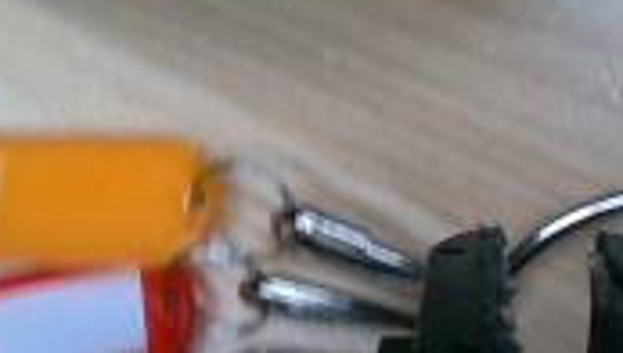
the point at column 167, row 250 range from camera: 5 in
the point at column 5, row 138 depth: 6 in
the point at column 120, row 37 observed depth: 5 in
distance between the point at column 307, row 149 and the point at column 595, row 45: 2 in
